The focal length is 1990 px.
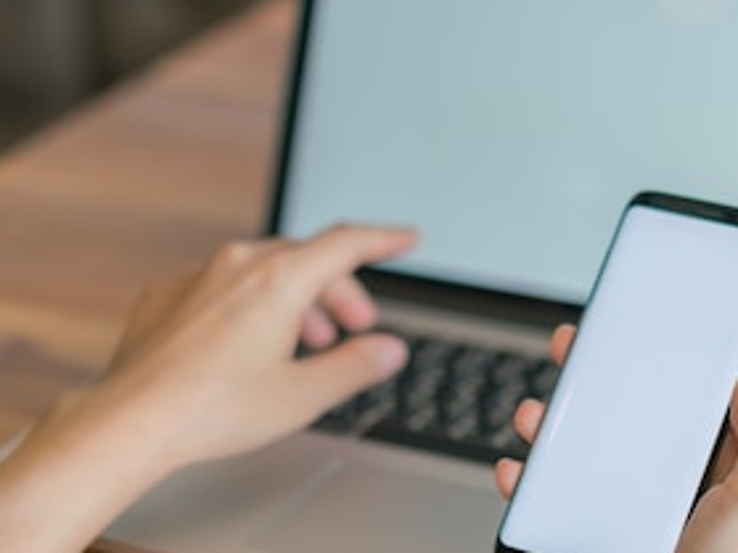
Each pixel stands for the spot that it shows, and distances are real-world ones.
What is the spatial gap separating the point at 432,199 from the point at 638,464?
1.16 feet

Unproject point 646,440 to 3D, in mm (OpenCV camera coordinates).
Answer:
(104, 61, 740)

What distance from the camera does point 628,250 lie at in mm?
791

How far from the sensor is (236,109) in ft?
4.49

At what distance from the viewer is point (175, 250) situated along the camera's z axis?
117 centimetres

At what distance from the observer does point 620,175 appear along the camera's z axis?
1023 mm

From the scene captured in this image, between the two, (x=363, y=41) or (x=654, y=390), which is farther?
(x=363, y=41)

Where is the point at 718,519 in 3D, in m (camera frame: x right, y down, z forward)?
(0.12, 0.09, 0.70)

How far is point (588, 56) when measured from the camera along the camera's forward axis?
1032 millimetres

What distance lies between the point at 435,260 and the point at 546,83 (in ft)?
0.36

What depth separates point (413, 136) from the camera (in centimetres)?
107

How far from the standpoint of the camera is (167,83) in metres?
1.42

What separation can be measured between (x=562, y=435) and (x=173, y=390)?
0.66 ft

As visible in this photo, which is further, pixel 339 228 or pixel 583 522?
pixel 339 228

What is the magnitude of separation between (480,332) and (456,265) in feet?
0.16

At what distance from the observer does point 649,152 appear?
1015mm

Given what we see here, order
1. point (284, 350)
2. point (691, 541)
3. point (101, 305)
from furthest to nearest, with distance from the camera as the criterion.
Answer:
point (101, 305) → point (284, 350) → point (691, 541)

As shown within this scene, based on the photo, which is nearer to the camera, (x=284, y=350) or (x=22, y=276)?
(x=284, y=350)

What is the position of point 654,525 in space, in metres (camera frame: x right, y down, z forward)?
(0.10, 0.09, 0.72)

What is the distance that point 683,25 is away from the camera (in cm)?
101

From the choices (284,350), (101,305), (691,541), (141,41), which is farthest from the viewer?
(141,41)

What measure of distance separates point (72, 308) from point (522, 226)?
0.84ft

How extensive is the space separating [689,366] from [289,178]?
1.30ft
